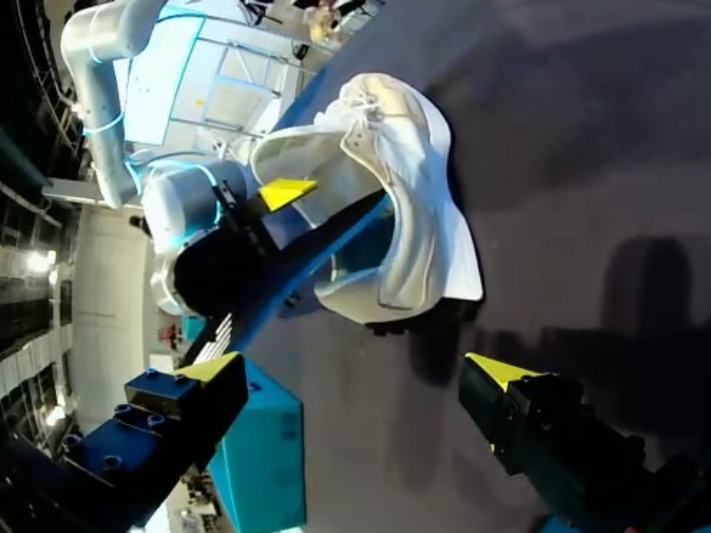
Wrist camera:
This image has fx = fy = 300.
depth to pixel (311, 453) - 43.4 centimetres
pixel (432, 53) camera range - 27.9 centimetres
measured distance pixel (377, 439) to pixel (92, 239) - 752.2 centimetres
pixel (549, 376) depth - 7.1 centimetres
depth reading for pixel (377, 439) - 30.9 centimetres
